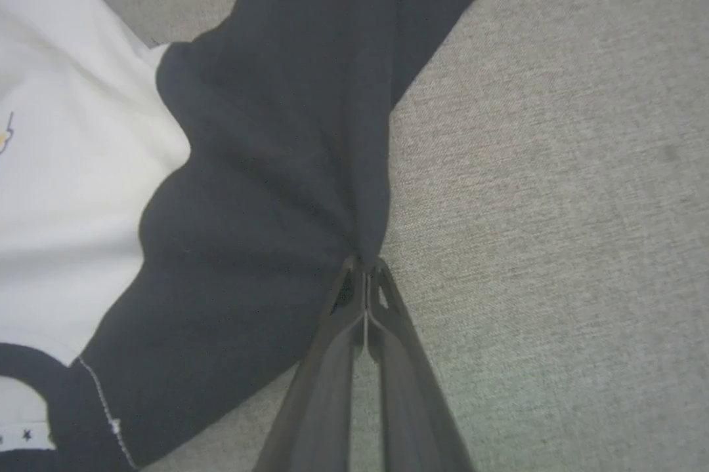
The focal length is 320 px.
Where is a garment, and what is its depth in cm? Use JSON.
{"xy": [182, 195], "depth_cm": 12.9}
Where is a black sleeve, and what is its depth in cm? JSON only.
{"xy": [281, 89], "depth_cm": 13.6}
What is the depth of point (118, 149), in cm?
13.6
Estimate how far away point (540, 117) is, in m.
0.133
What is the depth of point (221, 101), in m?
0.135
